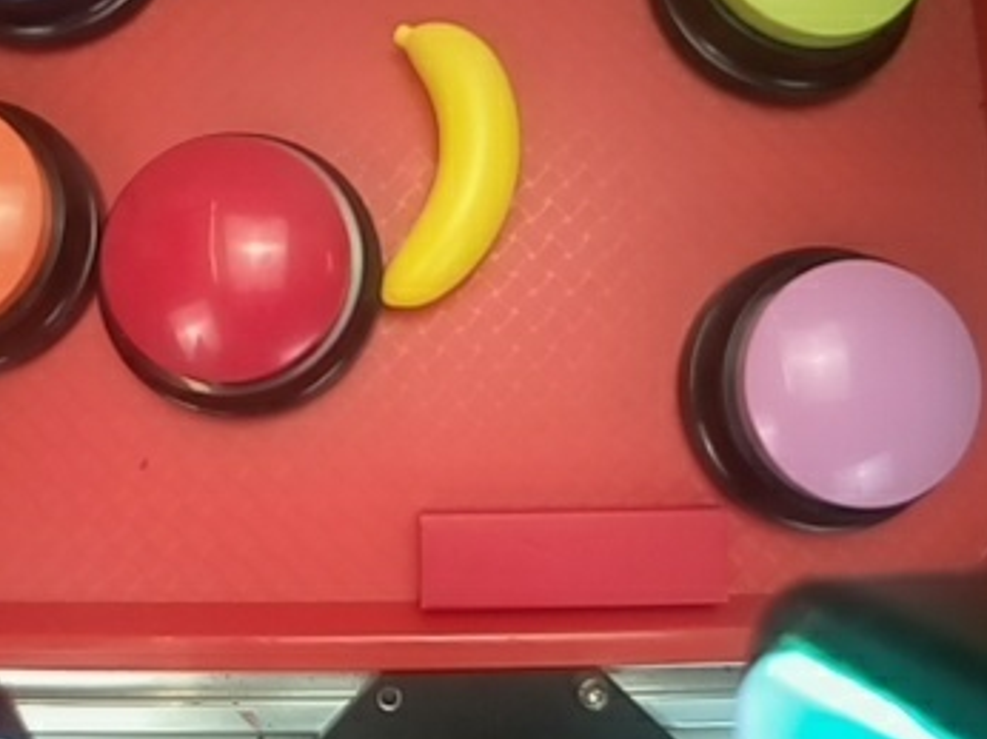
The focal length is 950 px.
<question>Report the depth value at the pink button at (857, 363). No need to be exact. Say it as you would aloud.</question>
<answer>ten inches</answer>
<question>How much is the width of the pink button at (857, 363)? No need to be exact. Say it as you would aloud.</question>
<answer>three inches</answer>
